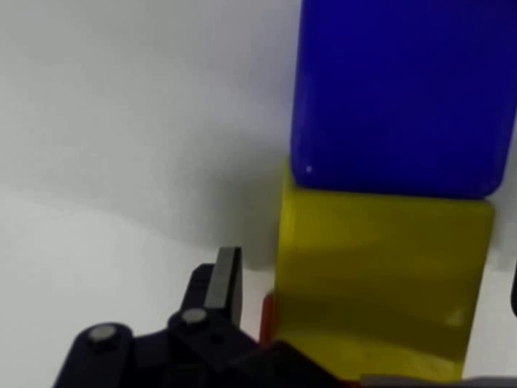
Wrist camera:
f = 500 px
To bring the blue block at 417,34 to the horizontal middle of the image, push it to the left.
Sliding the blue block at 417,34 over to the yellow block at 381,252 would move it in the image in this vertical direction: down.
